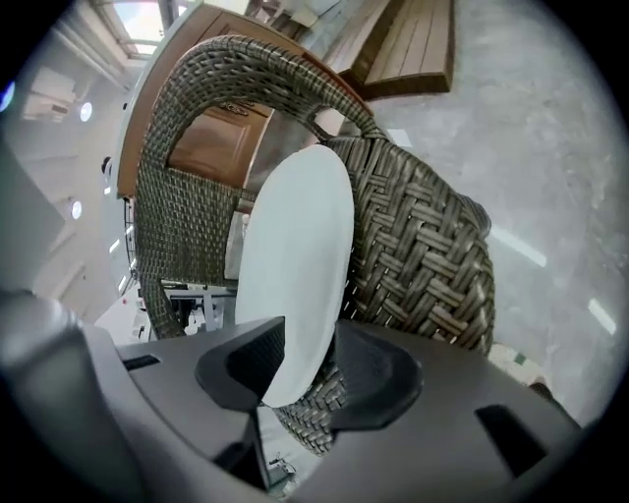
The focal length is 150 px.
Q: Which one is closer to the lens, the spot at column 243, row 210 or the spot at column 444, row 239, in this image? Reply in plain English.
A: The spot at column 444, row 239 is in front.
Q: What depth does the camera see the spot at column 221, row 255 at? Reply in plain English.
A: 341 millimetres.
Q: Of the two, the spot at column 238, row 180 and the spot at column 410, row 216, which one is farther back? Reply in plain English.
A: Probably the spot at column 238, row 180.
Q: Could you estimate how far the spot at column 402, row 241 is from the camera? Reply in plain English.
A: It's roughly 74 millimetres from the lens.
